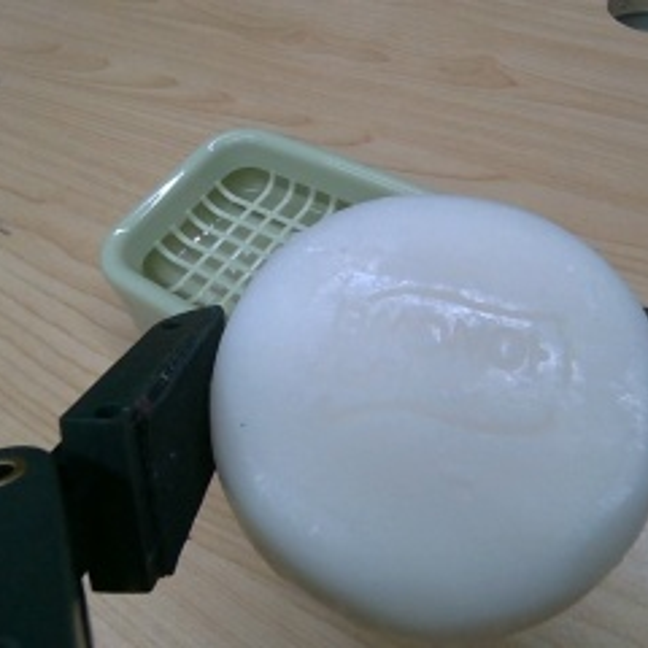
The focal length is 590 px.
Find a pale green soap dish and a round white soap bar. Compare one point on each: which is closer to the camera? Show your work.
Pale green soap dish: pixel (260, 184), depth ≈ 23.9 cm
Round white soap bar: pixel (441, 406), depth ≈ 7.4 cm
Compare the depths: 7.4 < 23.9
Closer: round white soap bar
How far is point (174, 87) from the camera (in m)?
0.308
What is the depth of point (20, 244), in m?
0.253
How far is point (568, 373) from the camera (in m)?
0.075
